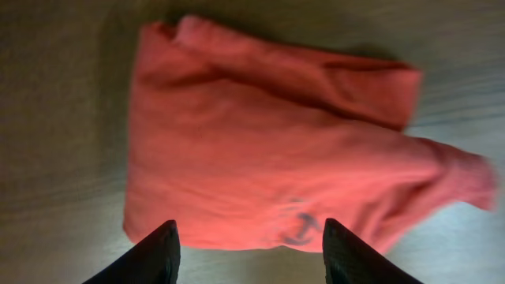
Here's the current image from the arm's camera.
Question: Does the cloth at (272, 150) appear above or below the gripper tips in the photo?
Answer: above

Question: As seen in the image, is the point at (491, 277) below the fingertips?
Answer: yes

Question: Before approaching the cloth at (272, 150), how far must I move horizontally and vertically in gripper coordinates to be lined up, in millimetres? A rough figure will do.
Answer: right by 16 millimeters, down by 20 millimeters

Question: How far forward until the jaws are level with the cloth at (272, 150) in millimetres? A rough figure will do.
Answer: 104 millimeters

